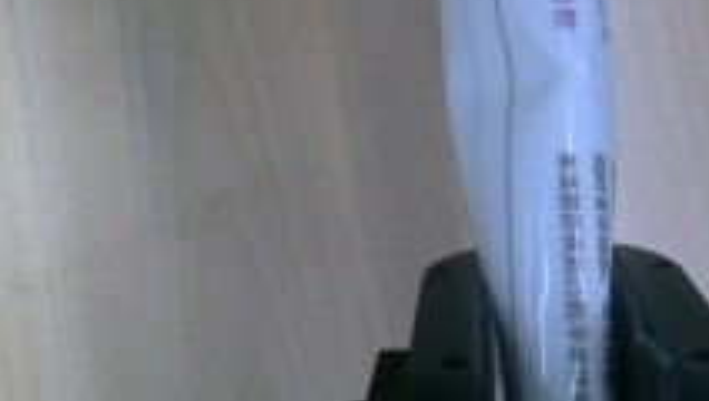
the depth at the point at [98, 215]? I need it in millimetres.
189

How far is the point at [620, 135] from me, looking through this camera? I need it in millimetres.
175

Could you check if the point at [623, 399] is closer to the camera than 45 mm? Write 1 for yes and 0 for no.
0

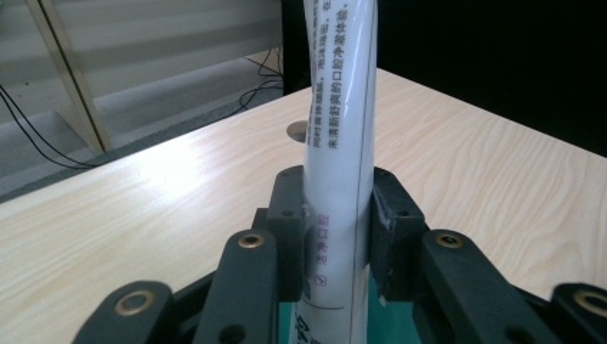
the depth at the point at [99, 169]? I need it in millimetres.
299

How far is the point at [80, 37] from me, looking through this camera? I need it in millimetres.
1091

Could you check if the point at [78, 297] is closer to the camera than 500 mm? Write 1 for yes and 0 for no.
1

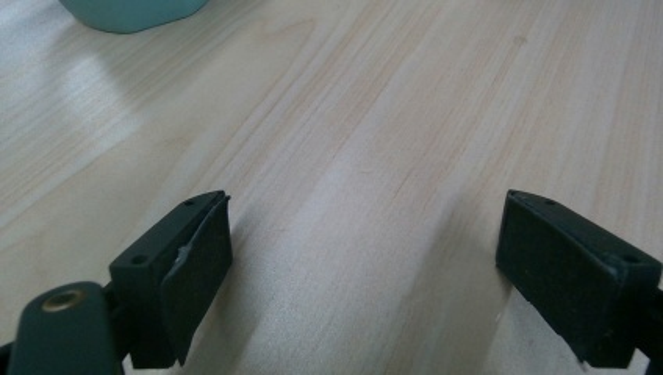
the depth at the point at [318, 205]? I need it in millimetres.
112

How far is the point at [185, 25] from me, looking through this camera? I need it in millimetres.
154

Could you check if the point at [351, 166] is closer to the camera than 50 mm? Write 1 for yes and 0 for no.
0

